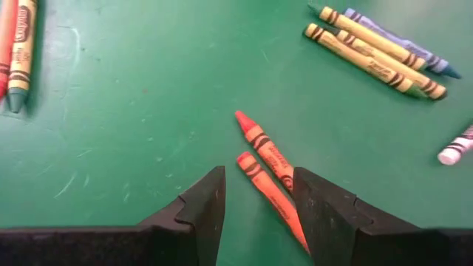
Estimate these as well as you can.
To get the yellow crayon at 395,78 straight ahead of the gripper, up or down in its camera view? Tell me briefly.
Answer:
The answer is up.
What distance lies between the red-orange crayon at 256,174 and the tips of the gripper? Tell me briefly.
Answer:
Around 2.0 cm to the red-orange crayon at 256,174.
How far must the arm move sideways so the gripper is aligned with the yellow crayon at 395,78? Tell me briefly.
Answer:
I'd say 9.2 cm to the right.
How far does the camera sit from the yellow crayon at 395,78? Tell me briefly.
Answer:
The depth is 15.6 cm.
